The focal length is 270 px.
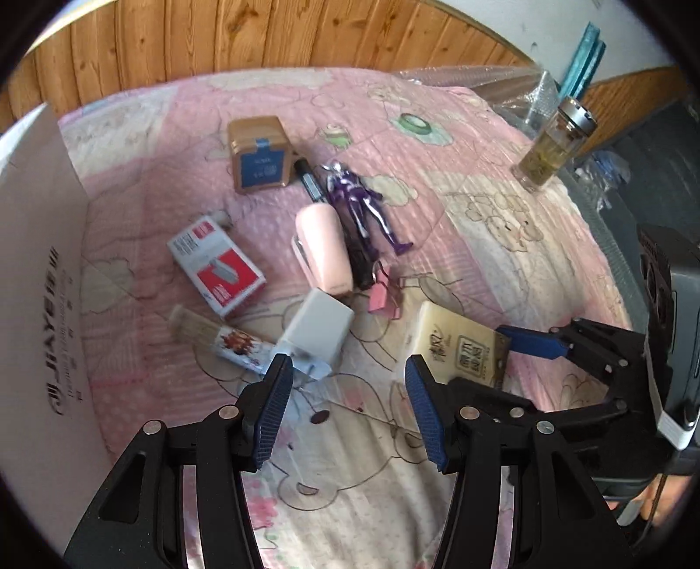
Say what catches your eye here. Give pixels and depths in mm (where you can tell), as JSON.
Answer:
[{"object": "red-white box", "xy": [219, 262], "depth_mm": 156}, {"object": "glass bottle", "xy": [551, 149]}, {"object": "green tape roll", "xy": [415, 122], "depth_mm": 346}, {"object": "white cardboard box", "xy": [43, 262]}, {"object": "black pen", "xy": [310, 179], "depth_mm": 213}, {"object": "printed stick packet", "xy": [219, 337], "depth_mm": 148}]

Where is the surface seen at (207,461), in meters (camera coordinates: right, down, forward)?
(-0.036, 0.044, 0.052)

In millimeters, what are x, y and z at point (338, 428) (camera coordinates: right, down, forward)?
(-4, 81, 144)

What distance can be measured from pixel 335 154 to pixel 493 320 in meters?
0.222

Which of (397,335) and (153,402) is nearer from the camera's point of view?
(153,402)

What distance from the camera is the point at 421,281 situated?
206 millimetres

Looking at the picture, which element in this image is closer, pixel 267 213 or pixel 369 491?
pixel 369 491

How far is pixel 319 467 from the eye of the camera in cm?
13.0

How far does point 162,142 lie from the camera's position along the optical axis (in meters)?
0.217

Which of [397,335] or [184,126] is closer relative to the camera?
[397,335]

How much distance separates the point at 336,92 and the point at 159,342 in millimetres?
412

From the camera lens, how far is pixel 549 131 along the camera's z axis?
0.281m

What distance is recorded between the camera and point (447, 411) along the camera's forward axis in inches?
2.99

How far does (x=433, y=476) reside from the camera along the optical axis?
138 mm

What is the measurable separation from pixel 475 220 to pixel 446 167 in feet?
0.289

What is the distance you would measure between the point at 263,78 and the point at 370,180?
298 millimetres

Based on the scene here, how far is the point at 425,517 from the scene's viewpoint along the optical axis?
0.123 metres

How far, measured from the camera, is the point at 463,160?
0.326 meters
